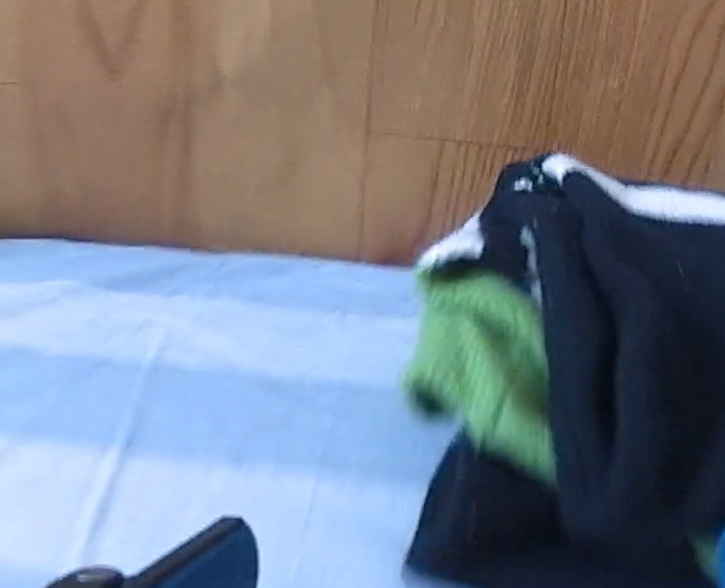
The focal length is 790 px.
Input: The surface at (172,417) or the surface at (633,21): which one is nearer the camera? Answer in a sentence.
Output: Depth-wise, of the surface at (172,417) and the surface at (633,21), the nearer is the surface at (172,417).
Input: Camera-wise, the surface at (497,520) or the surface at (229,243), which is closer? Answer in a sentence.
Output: When the surface at (497,520) and the surface at (229,243) are compared by distance to the camera, the closer is the surface at (497,520).
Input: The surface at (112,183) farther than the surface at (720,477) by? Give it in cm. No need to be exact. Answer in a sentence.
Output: Relative to the camera, the surface at (112,183) is deeper than the surface at (720,477) by 22 cm.
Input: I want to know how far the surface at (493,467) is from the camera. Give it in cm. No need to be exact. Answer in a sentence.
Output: The estimated depth of the surface at (493,467) from the camera is 22 cm.
